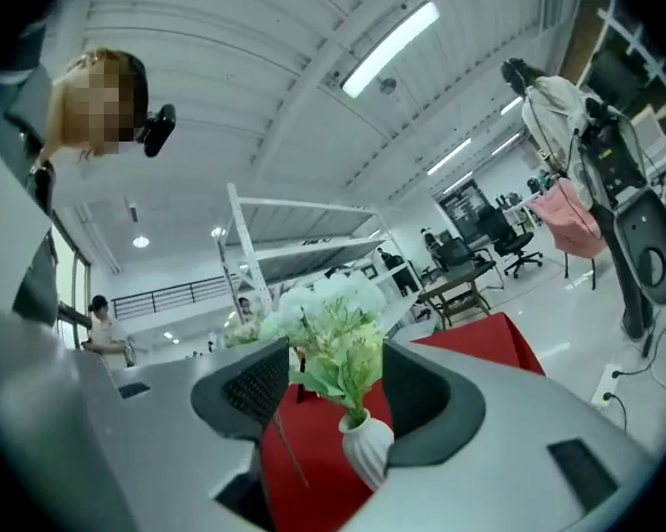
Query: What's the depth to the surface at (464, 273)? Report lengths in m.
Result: 1.432 metres
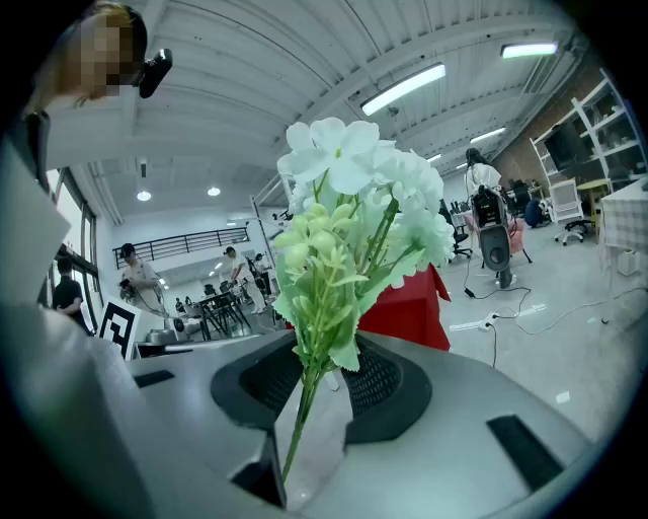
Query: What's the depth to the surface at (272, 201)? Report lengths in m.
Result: 1.751 metres
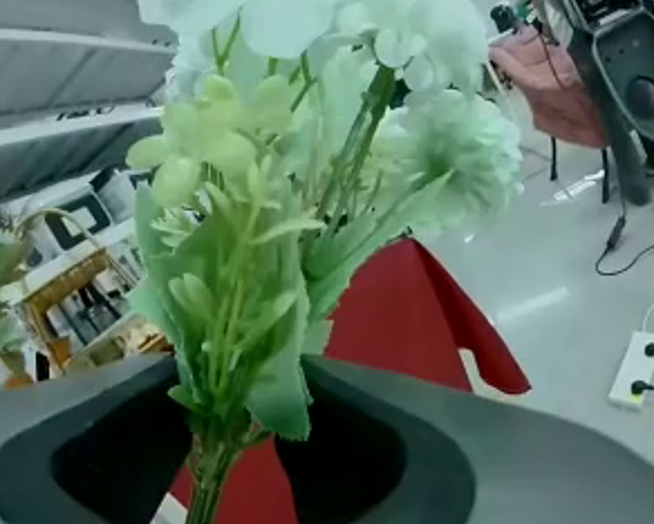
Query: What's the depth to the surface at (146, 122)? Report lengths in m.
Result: 1.328 metres
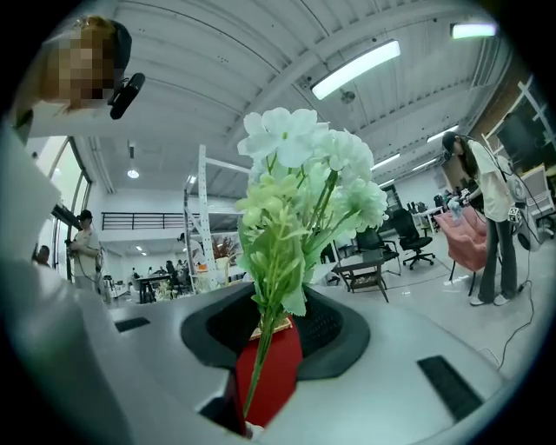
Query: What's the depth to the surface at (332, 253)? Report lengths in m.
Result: 2.408 metres
